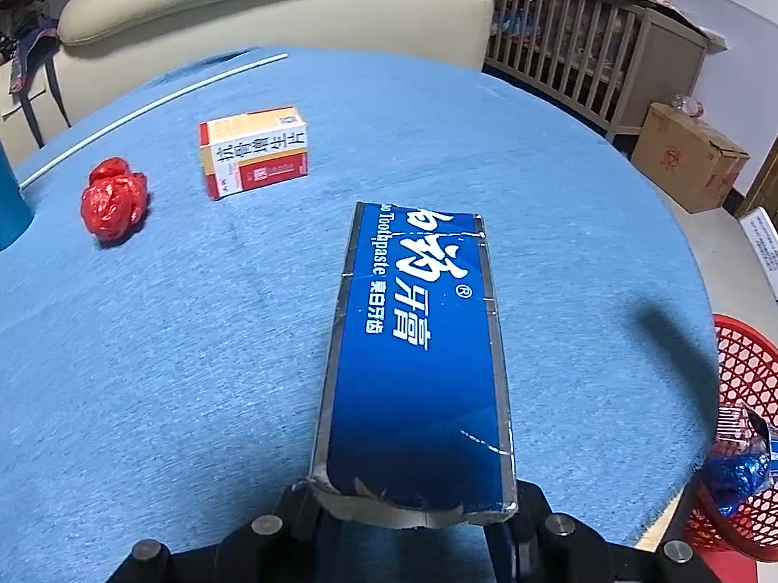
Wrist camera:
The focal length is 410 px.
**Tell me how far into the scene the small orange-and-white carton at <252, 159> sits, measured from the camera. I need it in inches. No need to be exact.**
10 inches

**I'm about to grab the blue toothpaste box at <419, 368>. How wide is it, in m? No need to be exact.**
0.04 metres

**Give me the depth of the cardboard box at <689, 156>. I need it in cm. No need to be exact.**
139 centimetres

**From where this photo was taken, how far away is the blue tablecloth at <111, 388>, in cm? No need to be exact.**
18 centimetres

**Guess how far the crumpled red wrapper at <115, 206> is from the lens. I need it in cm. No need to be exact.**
22 centimetres

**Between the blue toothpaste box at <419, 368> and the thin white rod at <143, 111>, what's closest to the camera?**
the blue toothpaste box

